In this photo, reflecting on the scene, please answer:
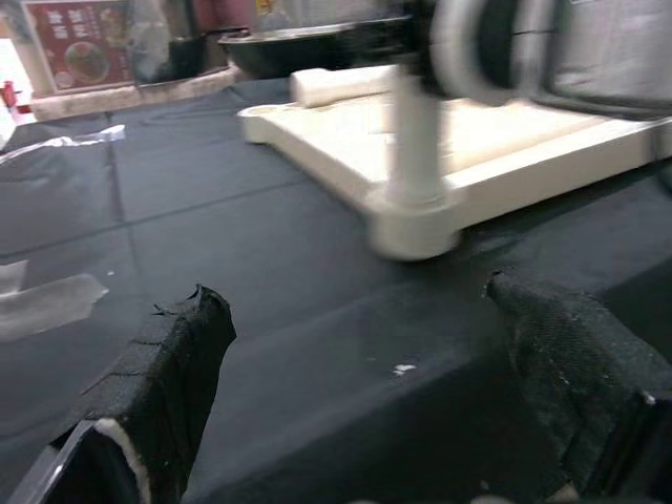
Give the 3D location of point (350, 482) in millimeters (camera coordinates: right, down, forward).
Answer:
(5, 94, 174)

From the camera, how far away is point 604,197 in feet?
1.09

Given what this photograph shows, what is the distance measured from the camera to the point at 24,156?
1.817ft

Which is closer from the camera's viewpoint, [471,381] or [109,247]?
[471,381]

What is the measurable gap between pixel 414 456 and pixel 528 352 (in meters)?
0.12

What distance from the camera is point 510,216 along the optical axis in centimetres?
32.0

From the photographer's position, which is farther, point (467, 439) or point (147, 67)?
point (147, 67)

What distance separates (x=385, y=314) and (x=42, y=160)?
0.52 meters

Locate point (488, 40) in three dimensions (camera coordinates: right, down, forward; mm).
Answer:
(55, -77, 155)

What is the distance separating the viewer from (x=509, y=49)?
0.15 m

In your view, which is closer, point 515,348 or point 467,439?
point 515,348

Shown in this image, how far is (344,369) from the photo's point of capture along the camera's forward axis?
0.20m

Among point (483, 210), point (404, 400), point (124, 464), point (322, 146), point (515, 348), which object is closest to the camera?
point (124, 464)

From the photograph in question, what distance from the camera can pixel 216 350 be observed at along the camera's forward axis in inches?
3.74

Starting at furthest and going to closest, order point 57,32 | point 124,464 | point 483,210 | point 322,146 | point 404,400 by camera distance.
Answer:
point 57,32 → point 322,146 → point 483,210 → point 404,400 → point 124,464

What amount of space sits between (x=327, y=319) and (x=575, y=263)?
157 mm

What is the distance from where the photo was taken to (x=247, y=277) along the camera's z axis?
280 millimetres

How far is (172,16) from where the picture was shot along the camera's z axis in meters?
1.05

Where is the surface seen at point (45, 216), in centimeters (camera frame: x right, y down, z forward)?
(-26.4, -3.3, 38.8)

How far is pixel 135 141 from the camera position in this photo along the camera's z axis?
1.907ft

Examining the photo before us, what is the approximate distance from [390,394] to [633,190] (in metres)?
0.28

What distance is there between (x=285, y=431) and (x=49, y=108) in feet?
3.64

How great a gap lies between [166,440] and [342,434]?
4.66 inches
